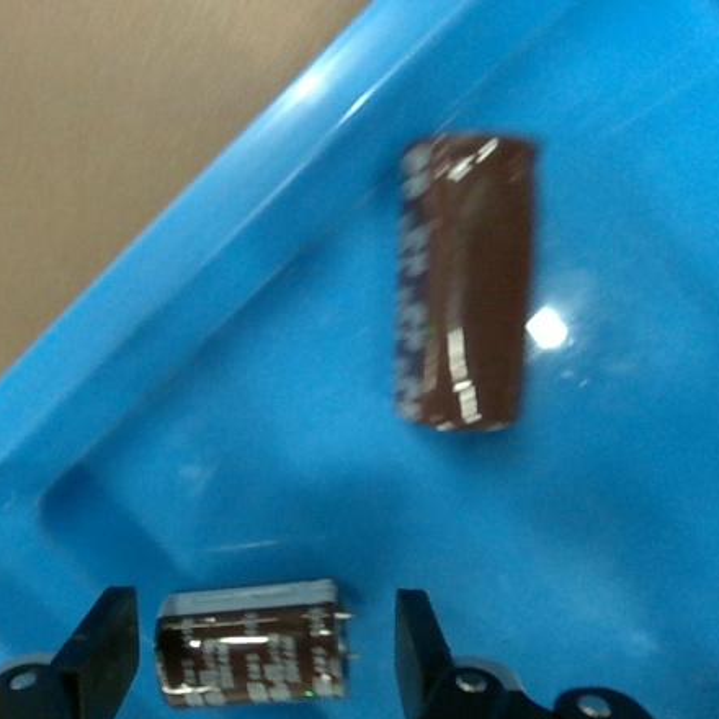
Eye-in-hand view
Is the width of the capacitor at (x=257, y=644) above 0.7 inches? Return a boolean. Answer: True
